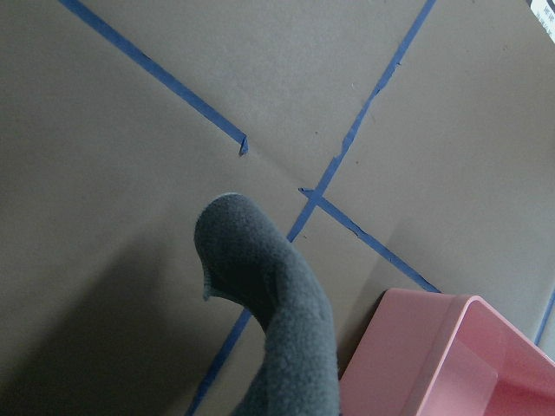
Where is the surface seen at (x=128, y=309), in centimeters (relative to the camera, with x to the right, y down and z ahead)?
(-11.5, 7.9, 30.7)

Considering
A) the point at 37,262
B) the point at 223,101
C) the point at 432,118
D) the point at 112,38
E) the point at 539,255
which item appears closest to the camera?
the point at 37,262

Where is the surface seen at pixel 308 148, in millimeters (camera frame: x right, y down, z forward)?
(28, -55, 377)

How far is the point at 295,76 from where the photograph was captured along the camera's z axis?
14.61 inches

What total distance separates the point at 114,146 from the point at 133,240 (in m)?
0.07

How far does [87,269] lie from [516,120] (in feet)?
1.73

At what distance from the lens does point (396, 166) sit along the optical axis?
0.43 m

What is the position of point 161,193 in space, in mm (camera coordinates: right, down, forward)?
(-93, -10, 317)

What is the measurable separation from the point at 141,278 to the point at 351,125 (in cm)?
24.2

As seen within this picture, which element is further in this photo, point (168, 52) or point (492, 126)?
point (492, 126)

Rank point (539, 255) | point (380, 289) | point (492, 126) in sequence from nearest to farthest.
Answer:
1. point (380, 289)
2. point (492, 126)
3. point (539, 255)

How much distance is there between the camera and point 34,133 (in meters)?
0.28

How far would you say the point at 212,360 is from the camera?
337mm

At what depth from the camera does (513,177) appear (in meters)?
0.52

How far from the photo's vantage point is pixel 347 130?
397mm

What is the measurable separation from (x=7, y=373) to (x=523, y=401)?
0.52m

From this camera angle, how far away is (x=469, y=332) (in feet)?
1.40

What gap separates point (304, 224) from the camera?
0.38m

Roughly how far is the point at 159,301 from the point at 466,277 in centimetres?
35.5

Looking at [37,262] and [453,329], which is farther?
[453,329]

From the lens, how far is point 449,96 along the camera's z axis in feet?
1.52

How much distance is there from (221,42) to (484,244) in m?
0.39

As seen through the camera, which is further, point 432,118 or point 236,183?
point 432,118
